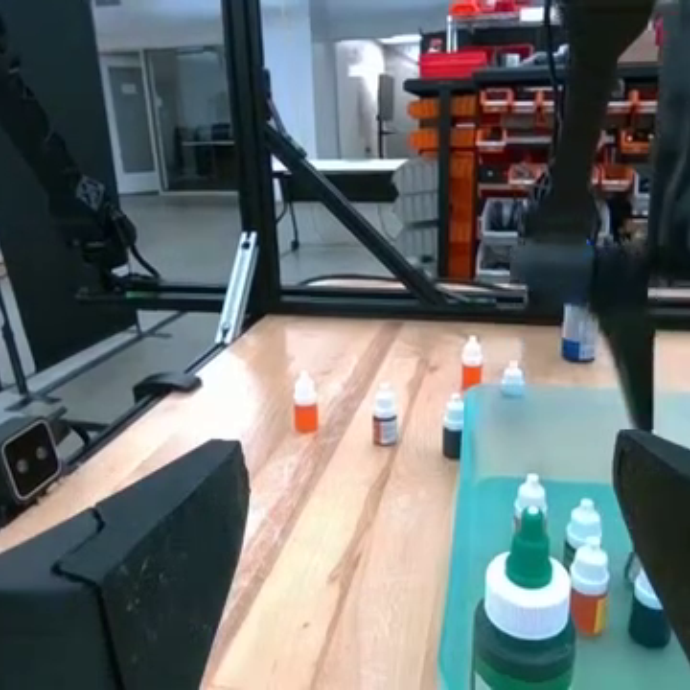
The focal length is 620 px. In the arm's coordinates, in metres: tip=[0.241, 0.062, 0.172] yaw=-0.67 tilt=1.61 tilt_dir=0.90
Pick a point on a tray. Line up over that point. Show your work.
Tray: at (478, 543)
Spot straight below the gripper: below the picture
Offset right in the picture ≈ 0.045 m
Offset up in the picture ≈ 0.212 m
Picture right, in the arm's axes = (cos(yaw), sin(yaw)) = (cos(-0.67), sin(-0.67)) = (0.784, -0.621)
Picture up, in the arm's axes = (-sin(yaw), cos(yaw)) = (0.621, 0.784)
Move = offset right × picture right + offset up × picture up = 0.045 × (0.784, -0.621) + 0.212 × (0.621, 0.784) = (0.167, 0.138) m
Goal = tip + move = (0.241, 0.062) + (0.167, 0.138) = (0.408, 0.200) m
Length of the move = √(0.167² + 0.138²) = 0.217 m
Lined up already (within 0.02 m)? 0.217 ≥ 0.02, so no
